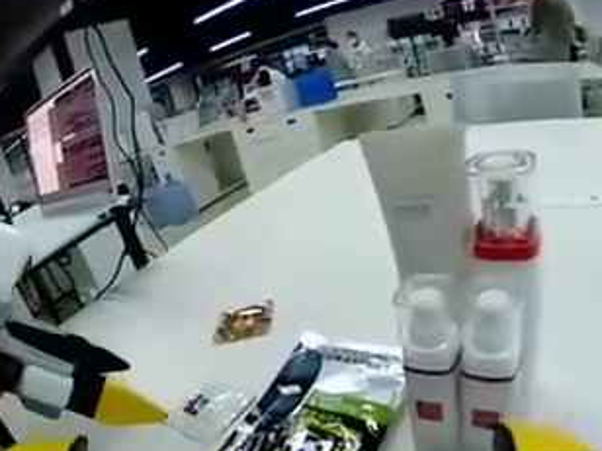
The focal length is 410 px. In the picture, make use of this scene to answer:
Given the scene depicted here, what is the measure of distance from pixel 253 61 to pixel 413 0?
2.325m

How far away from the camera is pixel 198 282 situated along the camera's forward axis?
0.574 m

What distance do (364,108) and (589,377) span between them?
326.5cm

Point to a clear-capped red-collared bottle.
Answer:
(505,246)

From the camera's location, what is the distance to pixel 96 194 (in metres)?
0.657

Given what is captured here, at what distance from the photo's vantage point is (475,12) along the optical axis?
4.049 m

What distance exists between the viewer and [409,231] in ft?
0.752

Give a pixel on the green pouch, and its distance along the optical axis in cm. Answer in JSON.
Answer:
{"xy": [307, 426], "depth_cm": 26.8}

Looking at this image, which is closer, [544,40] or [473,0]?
[544,40]

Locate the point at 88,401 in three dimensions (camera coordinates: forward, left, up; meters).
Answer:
(0.208, 0.129, -0.105)

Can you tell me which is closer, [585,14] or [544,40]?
[544,40]

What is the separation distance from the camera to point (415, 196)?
8.64 inches

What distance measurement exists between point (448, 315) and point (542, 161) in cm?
62.1

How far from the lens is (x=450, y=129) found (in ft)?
0.656

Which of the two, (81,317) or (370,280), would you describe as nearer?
(370,280)

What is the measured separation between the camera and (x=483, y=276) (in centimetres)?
20.1

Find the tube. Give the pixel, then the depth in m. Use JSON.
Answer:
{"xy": [421, 204], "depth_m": 0.220}

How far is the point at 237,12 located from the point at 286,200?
17.315 feet

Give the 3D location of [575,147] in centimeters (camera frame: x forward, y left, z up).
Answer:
(67.4, -54.4, 16.4)

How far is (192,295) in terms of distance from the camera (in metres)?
0.537
